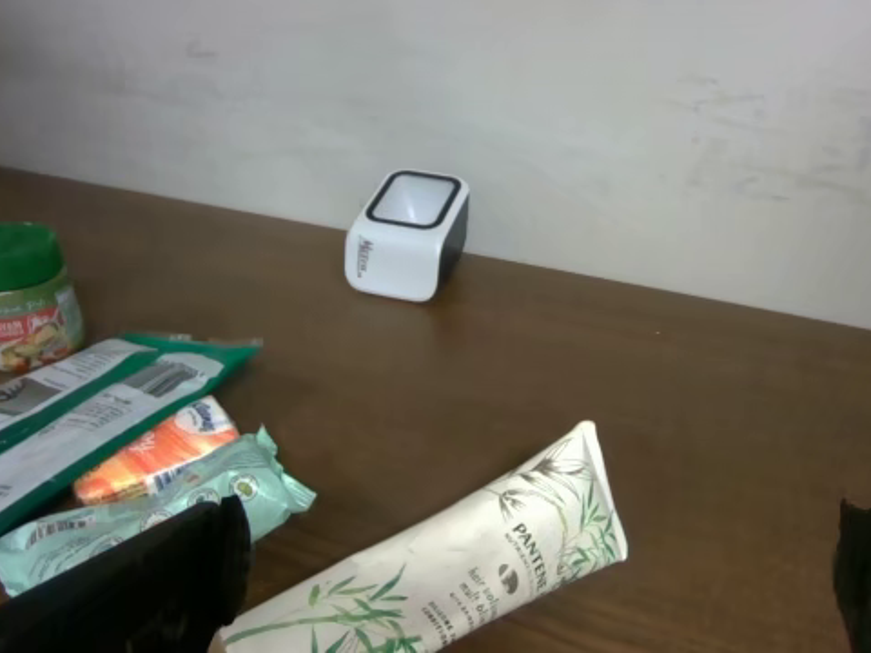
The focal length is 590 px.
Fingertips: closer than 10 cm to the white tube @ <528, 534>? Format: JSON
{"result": false}

